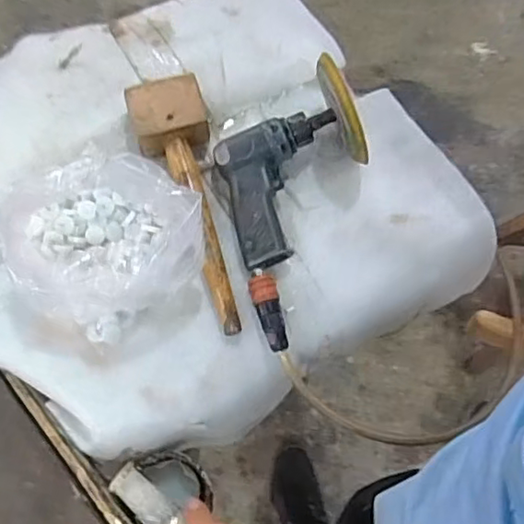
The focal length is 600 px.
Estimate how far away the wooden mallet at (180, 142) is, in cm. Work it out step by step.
Opposite edges: (185, 73), (229, 337)
Actual size: about 27.3 cm
Size in the image = sqrt((229 - 185)^2 + (337 - 73)^2) = 268 px
Distance from the camera = focal length * actual size / size in the image = 600 * 27.3 / 268 = 61.1 cm
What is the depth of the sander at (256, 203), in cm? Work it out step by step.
Opposite edges: (325, 54), (274, 353)
Actual size: about 29.6 cm
Size in the image = sqrt((325 - 274)^2 + (353 - 54)^2) = 303 px
Distance from the camera = focal length * actual size / size in the image = 600 * 29.6 / 303 = 58.6 cm
